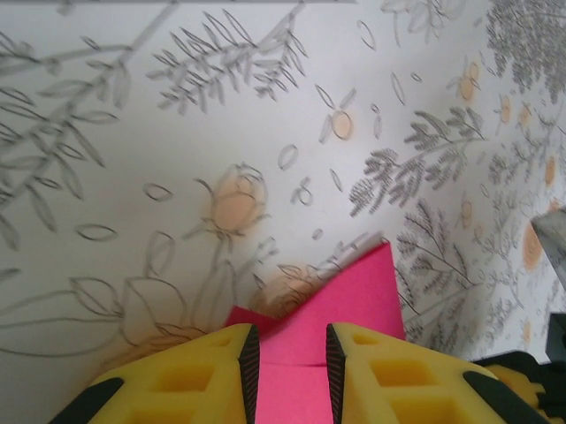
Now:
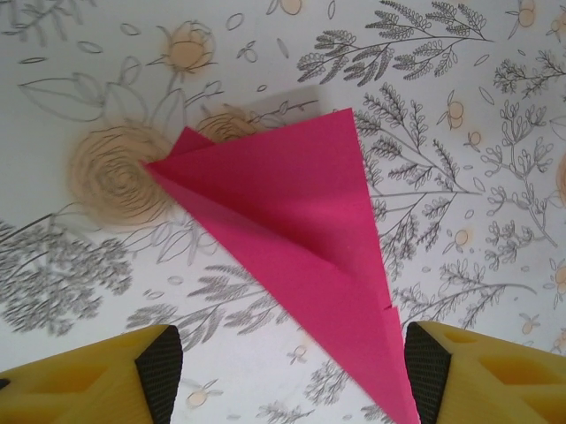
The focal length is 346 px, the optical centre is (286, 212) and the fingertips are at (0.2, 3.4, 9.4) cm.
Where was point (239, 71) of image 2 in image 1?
[293, 219]
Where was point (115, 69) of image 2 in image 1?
[138, 256]
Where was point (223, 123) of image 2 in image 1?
[279, 289]
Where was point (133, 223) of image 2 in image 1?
out of view
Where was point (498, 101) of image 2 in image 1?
[491, 193]
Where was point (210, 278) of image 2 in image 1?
out of view
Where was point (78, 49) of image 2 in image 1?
[77, 240]
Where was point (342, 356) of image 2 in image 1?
out of view
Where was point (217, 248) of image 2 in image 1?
out of view
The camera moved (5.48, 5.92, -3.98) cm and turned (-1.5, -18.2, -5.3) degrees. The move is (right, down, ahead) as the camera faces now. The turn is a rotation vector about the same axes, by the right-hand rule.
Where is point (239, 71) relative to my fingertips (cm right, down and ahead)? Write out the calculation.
Match in image 1: (293, 219)
Lens distortion: small
Corrected for the turn = (293, 219) rotated by (1.5, 18.2, 5.3) degrees = (407, 216)
Disparity in x = 407 - 239 = 168 px
Pixels from centre = 407 - 286 = 121 px
Depth = (focal length * move right - pixels from centre * move ahead) / disparity = (346 * 5.48 - 121 * (-3.98)) / 168 = (1896.08 - (-481.58)) / 168 = 2377.66 / 168 = 14.2 cm
Right of the camera = (x - centre x) * depth / focal length = (239 - 286) * 14.2 / 346 = -1.9 cm
Down from the camera = (y - centre y) * depth / focal length = (71 - 212) * 14.2 / 346 = -5.8 cm
Offset = (right, down, depth) - fingertips = (-1.9, -5.8, 14.2) - (0.2, 3.4, 9.4) = (-2.1, -9.2, 4.8) cm
Between the fingers? no
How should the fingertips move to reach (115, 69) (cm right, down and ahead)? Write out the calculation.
Match in image 1: (138, 256)
Lens distortion: small
Corrected for the turn = (138, 256) rotated by (1.5, 18.2, 5.3) degrees = (253, 236)
Disparity in y = 236 - 69 = 167 px
Pixels from centre = 236 - 212 = 24 px
Depth = (focal length * move down - pixels from centre * move ahead) / disparity = (346 * 5.92 - 24 * (-3.98)) / 167 = (2048.32 - (-95.52)) / 167 = 2143.84 / 167 = 12.8 cm
Right of the camera = (x - centre x) * depth / focal length = (115 - 286) * 12.8 / 346 = -6.3 cm
Down from the camera = (y - centre y) * depth / focal length = (69 - 212) * 12.8 / 346 = -5.3 cm
Offset = (right, down, depth) - fingertips = (-6.3, -5.3, 12.8) - (0.2, 3.4, 9.4) = (-6.5, -8.7, 3.4) cm
Between the fingers? no
